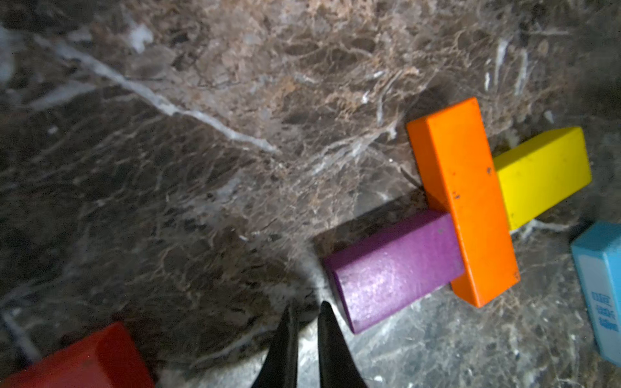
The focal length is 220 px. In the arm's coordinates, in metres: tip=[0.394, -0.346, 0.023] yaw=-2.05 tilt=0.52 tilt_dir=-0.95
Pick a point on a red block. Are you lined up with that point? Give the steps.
Red block: pixel (84, 363)
Where the gripper would land: (303, 307)
Offset right in the image ~ -0.072 m
Offset up in the image ~ 0.001 m
Image right, in the arm's axes = (cos(yaw), sin(yaw)) = (cos(-2.05), sin(-2.05)) = (-0.461, -0.887)
Image up, in the arm's axes = (-sin(yaw), cos(yaw)) = (0.887, -0.461)
Move = offset right * image right + offset up * image up = -0.072 * (-0.461, -0.887) + 0.001 * (0.887, -0.461) = (0.034, 0.063) m
Goal = tip + move = (0.394, -0.346) + (0.034, 0.063) = (0.428, -0.283) m
Length of the move = sqrt(0.034**2 + 0.063**2) = 0.072 m
Lined up (within 0.02 m)? 0.072 >= 0.02, so no
